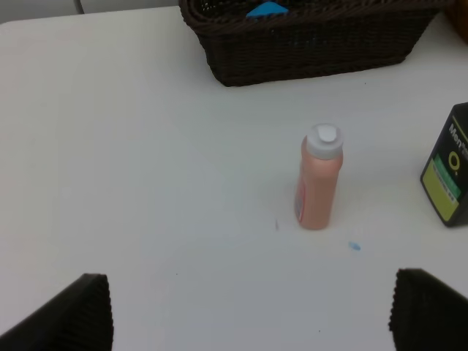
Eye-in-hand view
Q: Hey, how wide's the pink bottle?
Options: 3.0 cm | 1.6 cm
A: 3.0 cm
Q: i need the depth for the pink bottle
Options: 34.1 cm | 22.6 cm | 15.0 cm
A: 34.1 cm
Q: I'd like to know the distance between the dark basket at [324, 36] and the pink bottle at [322, 145].
Options: 22.2 cm | 12.3 cm
A: 22.2 cm
